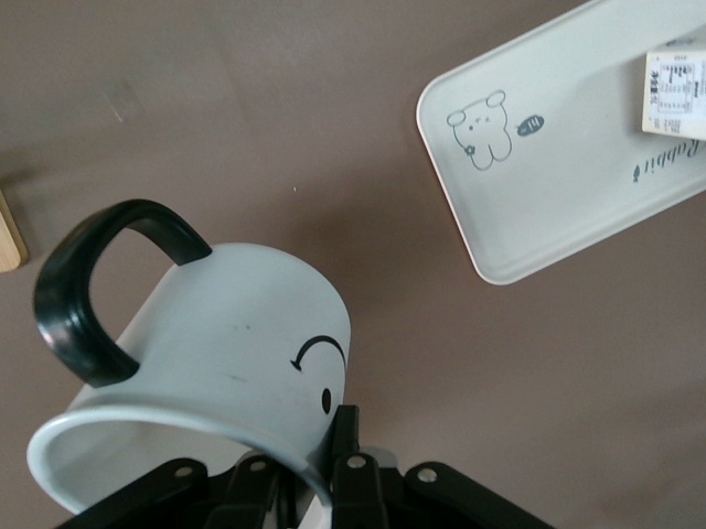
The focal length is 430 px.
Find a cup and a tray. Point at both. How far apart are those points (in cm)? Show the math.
Cup: pixel (226, 368), depth ≈ 12.6 cm
Tray: pixel (547, 165), depth ≈ 42.2 cm
Difference in the image plane ≈ 26.4 cm
Depth difference = 42.2 − 12.6 = 29.6 cm
Distance = √(difference in the image plane² + depth difference²) = √(26.4² + 29.6²) = 39.7 cm
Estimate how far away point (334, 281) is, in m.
0.44
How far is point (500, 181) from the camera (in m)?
0.42
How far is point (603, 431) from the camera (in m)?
0.54
